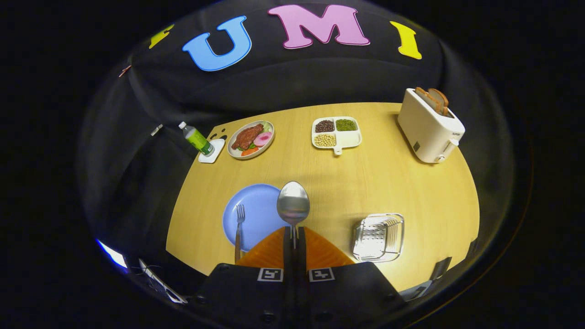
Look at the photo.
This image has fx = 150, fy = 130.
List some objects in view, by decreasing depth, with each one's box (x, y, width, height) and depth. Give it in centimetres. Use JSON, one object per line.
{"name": "white coaster", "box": [198, 138, 27, 25], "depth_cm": 62.6}
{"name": "plate of food", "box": [228, 121, 47, 38], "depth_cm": 55.4}
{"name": "green bottle", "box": [179, 122, 35, 34], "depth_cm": 48.6}
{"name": "white divided tray", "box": [311, 117, 51, 38], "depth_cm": 43.8}
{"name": "metal fork", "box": [235, 204, 10, 58], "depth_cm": 39.0}
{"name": "blue plate", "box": [223, 184, 65, 68], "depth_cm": 36.8}
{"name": "metal wire basket", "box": [352, 213, 52, 49], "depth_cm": 26.0}

